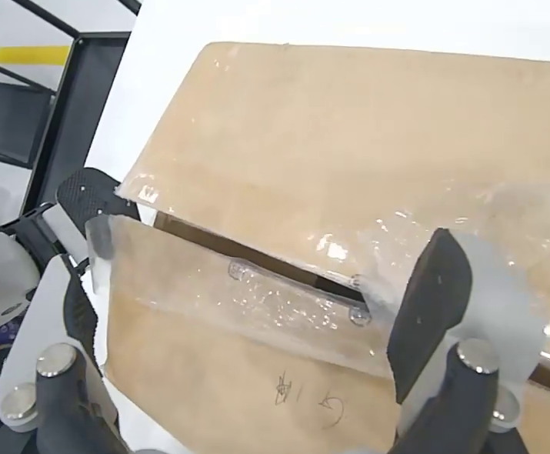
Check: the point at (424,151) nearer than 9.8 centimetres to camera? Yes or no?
no

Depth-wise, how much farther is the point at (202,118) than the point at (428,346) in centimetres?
approximately 14.4 centimetres

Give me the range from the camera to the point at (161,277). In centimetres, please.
approximately 21.9 centimetres

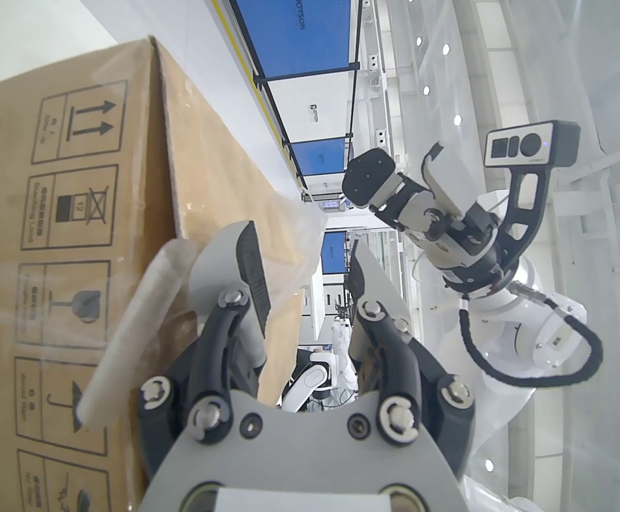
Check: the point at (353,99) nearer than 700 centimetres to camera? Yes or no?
yes

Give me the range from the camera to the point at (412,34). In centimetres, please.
approximately 707.9 centimetres

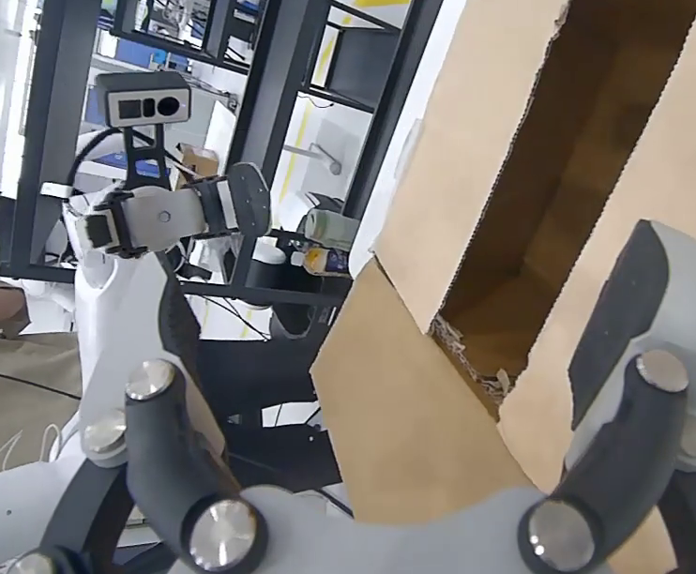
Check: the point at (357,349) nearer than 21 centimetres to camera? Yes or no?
no

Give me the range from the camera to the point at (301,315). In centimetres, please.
approximately 140.7 centimetres

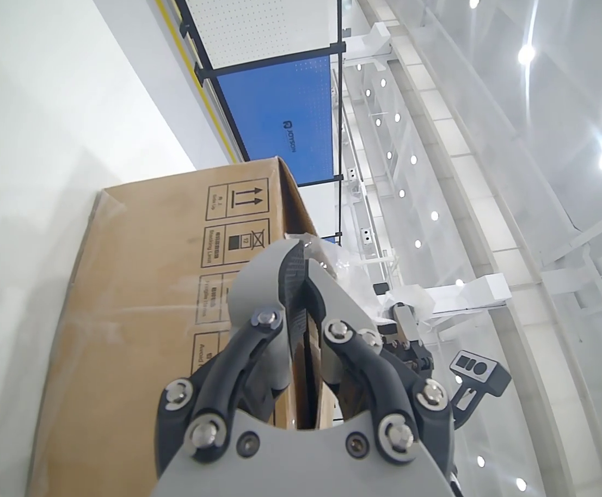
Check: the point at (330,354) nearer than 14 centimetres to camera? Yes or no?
yes

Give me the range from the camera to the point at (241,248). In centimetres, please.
approximately 17.5 centimetres

